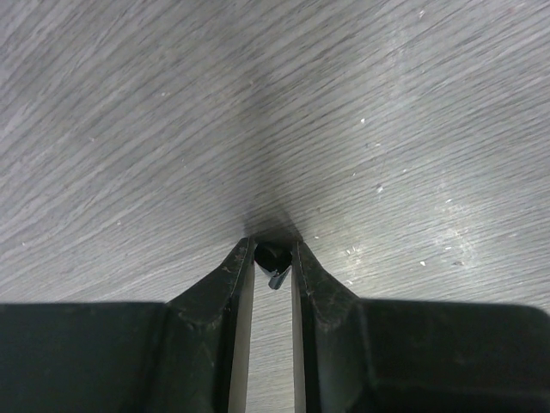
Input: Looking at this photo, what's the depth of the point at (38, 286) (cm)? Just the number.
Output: 19.0
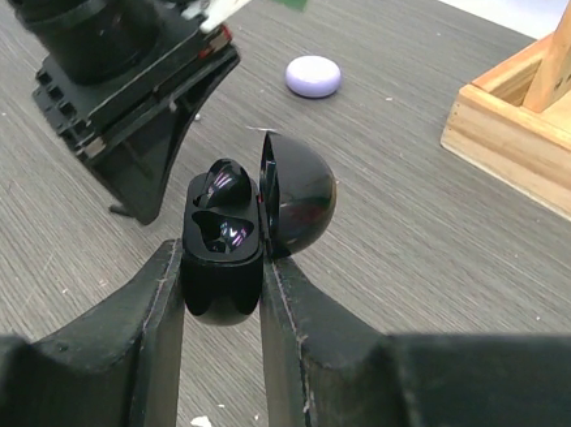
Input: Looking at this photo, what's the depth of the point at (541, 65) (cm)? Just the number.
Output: 42.8
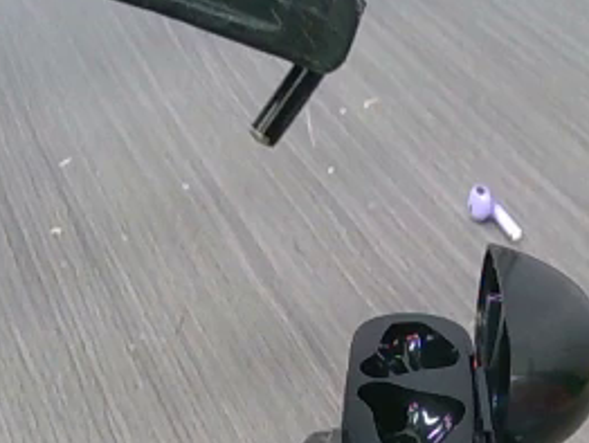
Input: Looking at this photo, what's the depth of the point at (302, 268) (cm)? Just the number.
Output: 40.4
